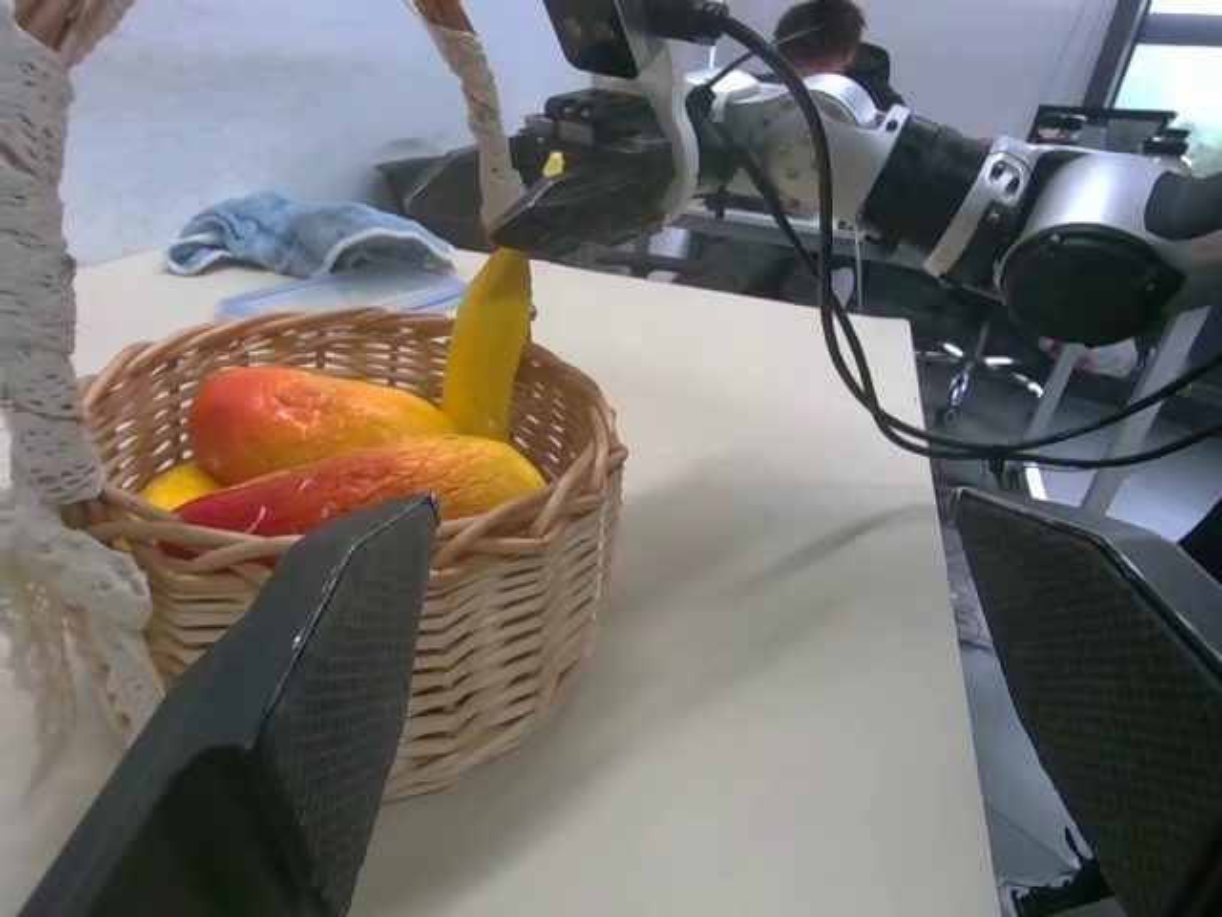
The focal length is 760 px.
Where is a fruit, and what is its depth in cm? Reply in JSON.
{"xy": [260, 421], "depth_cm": 27.9}
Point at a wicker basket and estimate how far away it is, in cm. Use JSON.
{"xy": [520, 572], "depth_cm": 21.3}
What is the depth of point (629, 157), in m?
0.29
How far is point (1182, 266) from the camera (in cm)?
30.3
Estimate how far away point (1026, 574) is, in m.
0.09
